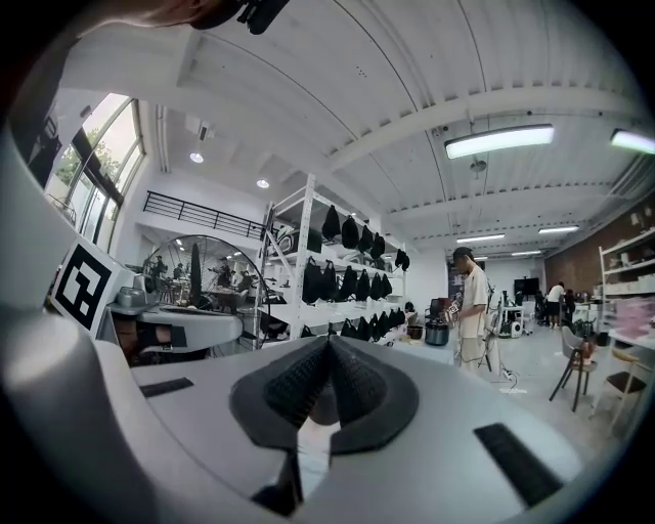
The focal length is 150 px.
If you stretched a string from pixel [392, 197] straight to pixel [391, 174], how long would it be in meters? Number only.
0.66
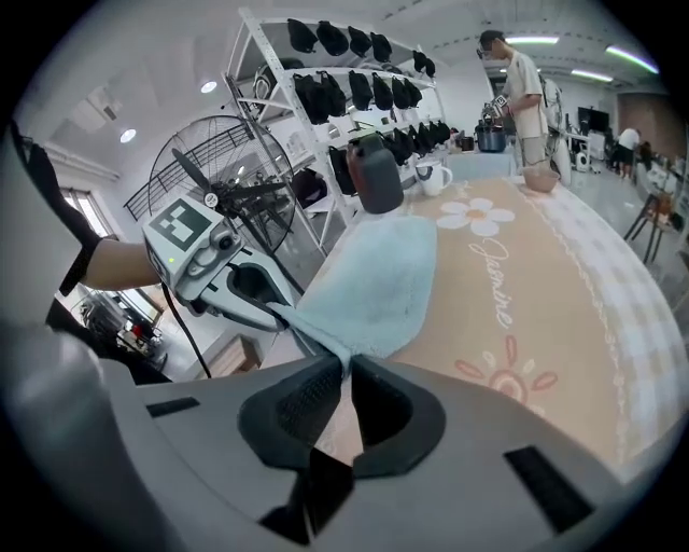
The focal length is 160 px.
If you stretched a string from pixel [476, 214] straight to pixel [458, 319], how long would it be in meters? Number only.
0.28
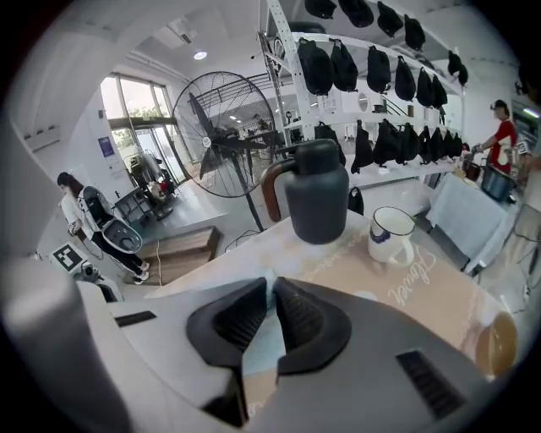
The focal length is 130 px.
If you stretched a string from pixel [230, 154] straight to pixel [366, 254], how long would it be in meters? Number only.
0.87
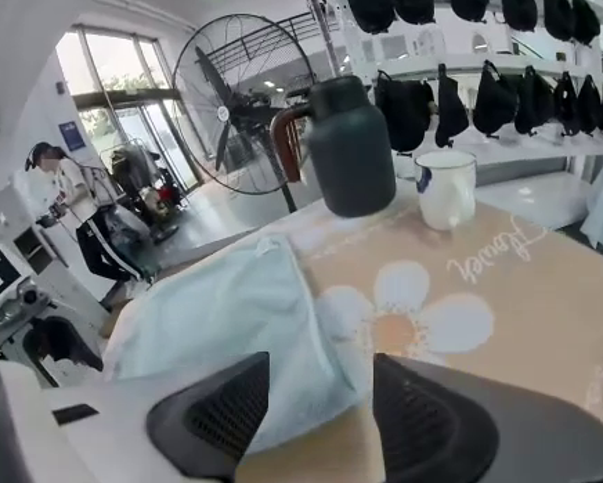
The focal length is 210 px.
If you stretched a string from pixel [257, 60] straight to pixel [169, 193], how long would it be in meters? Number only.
4.17
